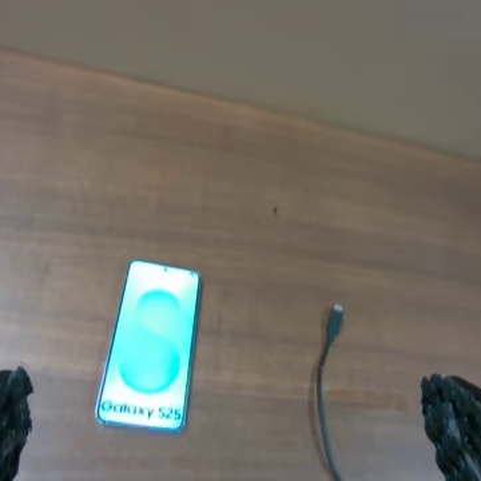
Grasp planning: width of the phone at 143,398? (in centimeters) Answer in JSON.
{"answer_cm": 6.8}
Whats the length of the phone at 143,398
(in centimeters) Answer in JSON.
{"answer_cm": 14.2}
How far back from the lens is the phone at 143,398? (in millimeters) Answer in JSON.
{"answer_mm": 349}
